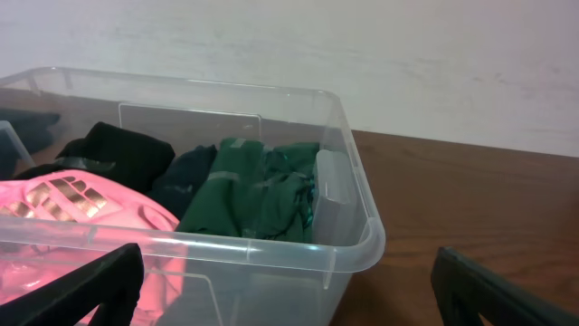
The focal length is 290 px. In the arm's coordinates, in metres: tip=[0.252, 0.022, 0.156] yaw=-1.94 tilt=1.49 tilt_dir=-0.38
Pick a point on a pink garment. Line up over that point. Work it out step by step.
Pink garment: at (67, 196)
Where the gripper would land: below the picture
Offset right in the picture ≈ -0.190 m
Offset up in the picture ≈ 0.141 m
Picture right, in the arm's axes = (cos(yaw), sin(yaw)) = (cos(-1.94), sin(-1.94)) = (-0.361, -0.933)
Picture up, in the arm's axes = (-sin(yaw), cos(yaw)) = (0.933, -0.361)
Move = offset right * picture right + offset up * picture up = -0.190 * (-0.361, -0.933) + 0.141 * (0.933, -0.361) = (0.200, 0.126) m
Target = tip + move = (0.252, 0.022) + (0.200, 0.126) = (0.452, 0.148) m
Length of the move = sqrt(0.200^2 + 0.126^2) = 0.236 m
Already lined up (within 0.02 m)? 0.236 >= 0.02, so no
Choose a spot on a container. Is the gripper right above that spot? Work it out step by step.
Container: at (260, 282)
Where the gripper would land: below the picture
Offset right in the picture ≈ -0.014 m
Offset up in the picture ≈ 0.049 m
Picture right, in the arm's axes = (cos(yaw), sin(yaw)) = (cos(-1.94), sin(-1.94)) = (-0.361, -0.933)
Picture up, in the arm's axes = (-sin(yaw), cos(yaw)) = (0.933, -0.361)
Move = offset right * picture right + offset up * picture up = -0.014 * (-0.361, -0.933) + 0.049 * (0.933, -0.361) = (0.051, -0.005) m
Target = tip + move = (0.252, 0.022) + (0.051, -0.005) = (0.303, 0.017) m
Length of the move = sqrt(0.051^2 + (-0.005)^2) = 0.051 m
Lined up (within 0.02 m)? 0.051 >= 0.02, so no
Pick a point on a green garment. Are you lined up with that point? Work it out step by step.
Green garment: at (251, 200)
Where the gripper would land: below the picture
Offset right in the picture ≈ -0.032 m
Offset up in the picture ≈ 0.175 m
Picture right, in the arm's axes = (cos(yaw), sin(yaw)) = (cos(-1.94), sin(-1.94)) = (-0.361, -0.933)
Picture up, in the arm's axes = (-sin(yaw), cos(yaw)) = (0.933, -0.361)
Move = offset right * picture right + offset up * picture up = -0.032 * (-0.361, -0.933) + 0.175 * (0.933, -0.361) = (0.175, -0.033) m
Target = tip + move = (0.252, 0.022) + (0.175, -0.033) = (0.427, -0.011) m
Length of the move = sqrt(0.175^2 + (-0.033)^2) = 0.178 m
Lined up (within 0.02 m)? 0.178 >= 0.02, so no
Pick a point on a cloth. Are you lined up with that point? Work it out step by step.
Cloth: at (177, 185)
Where the gripper would land: below the picture
Offset right in the picture ≈ -0.120 m
Offset up in the picture ≈ 0.210 m
Picture right, in the arm's axes = (cos(yaw), sin(yaw)) = (cos(-1.94), sin(-1.94)) = (-0.361, -0.933)
Picture up, in the arm's axes = (-sin(yaw), cos(yaw)) = (0.933, -0.361)
Move = offset right * picture right + offset up * picture up = -0.120 * (-0.361, -0.933) + 0.210 * (0.933, -0.361) = (0.239, 0.036) m
Target = tip + move = (0.252, 0.022) + (0.239, 0.036) = (0.491, 0.058) m
Length of the move = sqrt(0.239^2 + 0.036^2) = 0.242 m
Lined up (within 0.02 m)? 0.242 >= 0.02, so no
